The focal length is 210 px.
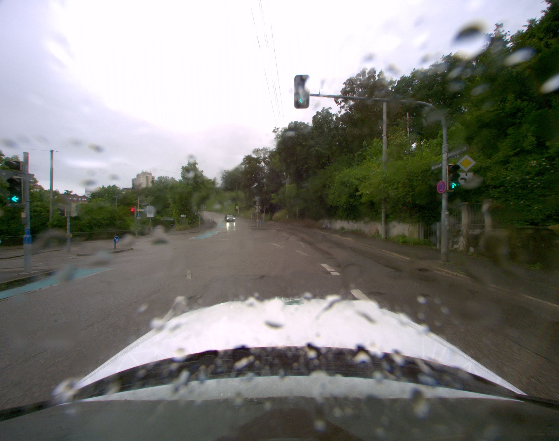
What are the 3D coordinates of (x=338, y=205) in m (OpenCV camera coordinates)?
(5.56, -1.37, 21.08)

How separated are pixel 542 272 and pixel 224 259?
965cm

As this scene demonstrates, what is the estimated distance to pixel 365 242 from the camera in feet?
40.9

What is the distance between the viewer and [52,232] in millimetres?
21421

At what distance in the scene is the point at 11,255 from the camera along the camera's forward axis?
41.7 feet

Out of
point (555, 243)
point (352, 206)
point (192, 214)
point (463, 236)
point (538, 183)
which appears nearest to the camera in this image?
point (555, 243)

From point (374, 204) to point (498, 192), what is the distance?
8.47 metres

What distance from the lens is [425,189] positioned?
10.9 m

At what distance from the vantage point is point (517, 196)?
21.5ft

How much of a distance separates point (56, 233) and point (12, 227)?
2.98 m

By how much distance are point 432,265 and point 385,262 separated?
4.56 ft

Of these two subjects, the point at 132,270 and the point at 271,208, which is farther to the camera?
the point at 271,208

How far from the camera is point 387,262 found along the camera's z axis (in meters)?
7.57

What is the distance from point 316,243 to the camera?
12.9 meters

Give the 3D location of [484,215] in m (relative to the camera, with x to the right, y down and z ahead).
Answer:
(7.24, -0.14, 7.53)

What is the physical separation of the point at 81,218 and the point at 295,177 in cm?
2580

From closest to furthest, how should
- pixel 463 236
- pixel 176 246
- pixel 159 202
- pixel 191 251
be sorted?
pixel 463 236, pixel 191 251, pixel 176 246, pixel 159 202

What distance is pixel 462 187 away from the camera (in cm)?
981

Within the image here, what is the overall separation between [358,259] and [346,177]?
1151cm

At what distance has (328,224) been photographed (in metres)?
26.1

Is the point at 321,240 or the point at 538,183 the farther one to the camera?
the point at 321,240

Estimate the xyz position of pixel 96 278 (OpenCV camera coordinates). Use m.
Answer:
(-5.61, 1.75, 6.28)
